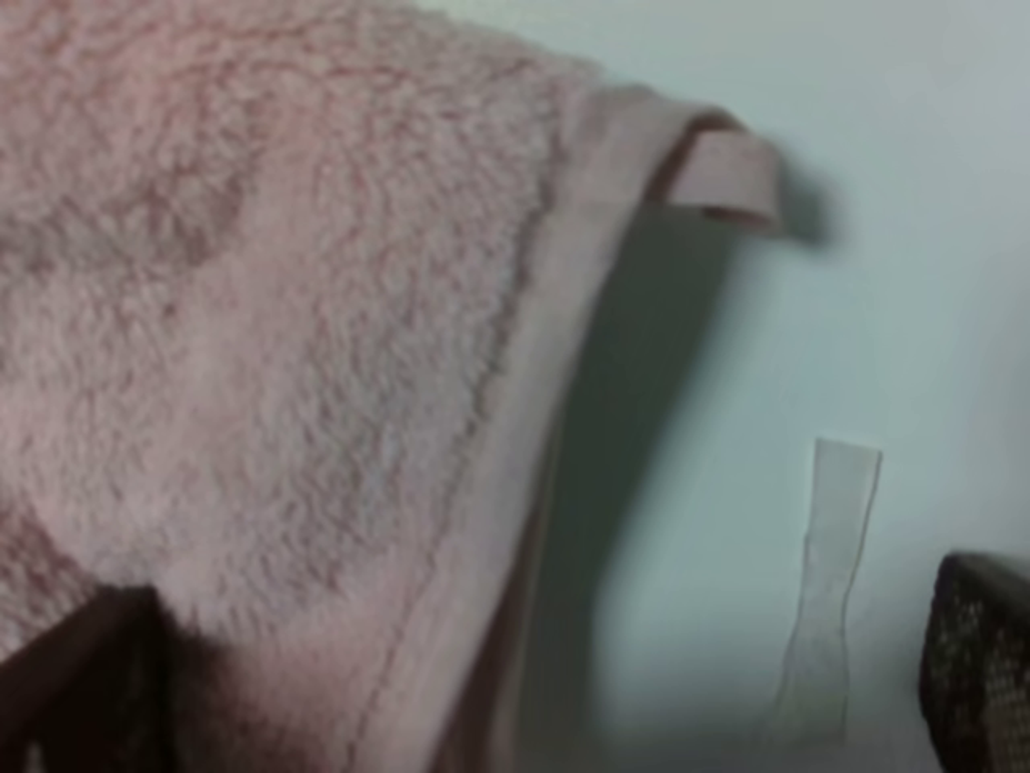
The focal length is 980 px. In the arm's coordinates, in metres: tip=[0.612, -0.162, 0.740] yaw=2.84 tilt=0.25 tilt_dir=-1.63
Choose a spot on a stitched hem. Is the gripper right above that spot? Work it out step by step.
Stitched hem: at (533, 369)
Going straight down, the gripper lands at: (539, 632)
Gap right in the picture ≈ -0.001 m
Gap up in the picture ≈ 0.036 m
Picture right, in the arm's axes = (cos(yaw), sin(yaw)) = (cos(2.84), sin(2.84)) = (-0.955, 0.297)
Picture up, in the arm's axes = (-sin(yaw), cos(yaw)) = (-0.297, -0.955)
Move = gap right * picture right + gap up * picture up = -0.001 * (-0.955, 0.297) + 0.036 * (-0.297, -0.955) = (-0.010, -0.035) m
Target = tip + move = (0.612, -0.162) + (-0.010, -0.035) = (0.602, -0.197) m
Length of the move = sqrt((-0.010)^2 + (-0.035)^2) = 0.036 m
Lined up (within 0.02 m)? 0.036 >= 0.02, so no
